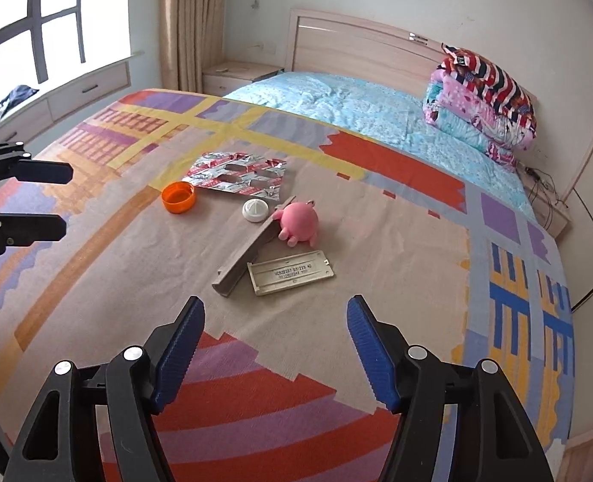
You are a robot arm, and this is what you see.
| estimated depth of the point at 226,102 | 35.1 centimetres. |
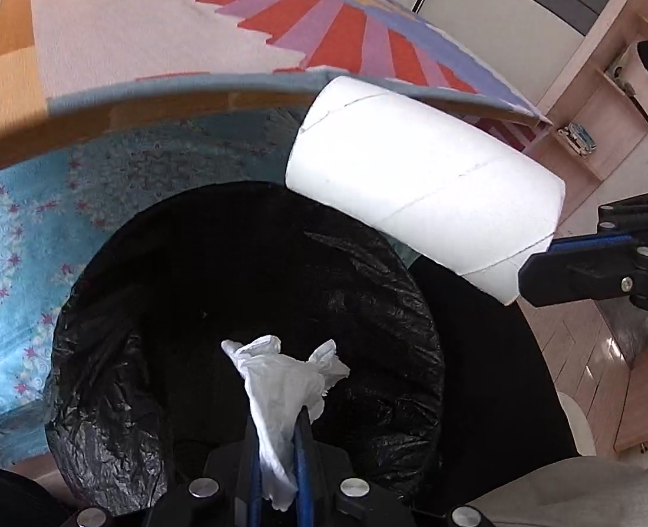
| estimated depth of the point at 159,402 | 13.4 centimetres. |
